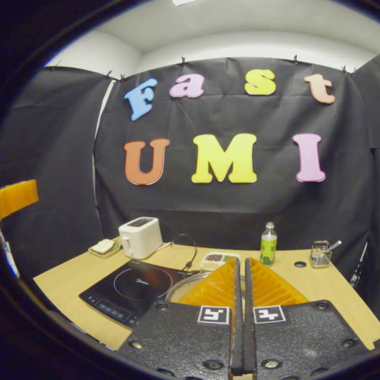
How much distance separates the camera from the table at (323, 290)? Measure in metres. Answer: Its depth is about 0.327 m.
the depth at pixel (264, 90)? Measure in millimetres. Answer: 820 mm from the camera.
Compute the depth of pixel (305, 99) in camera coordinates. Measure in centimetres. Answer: 71.8 cm or so.
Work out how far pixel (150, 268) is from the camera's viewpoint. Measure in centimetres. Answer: I'd say 57.3 cm.
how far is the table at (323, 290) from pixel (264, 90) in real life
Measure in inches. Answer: It's about 47.4 in.
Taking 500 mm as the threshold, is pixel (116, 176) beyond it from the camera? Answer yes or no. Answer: yes
